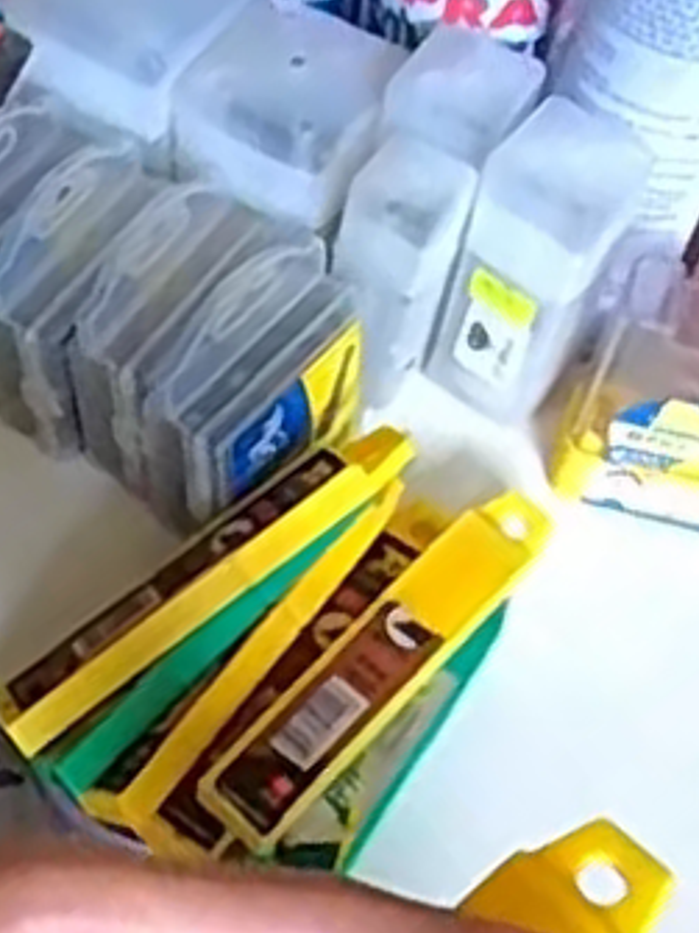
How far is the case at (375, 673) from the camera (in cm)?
43.2
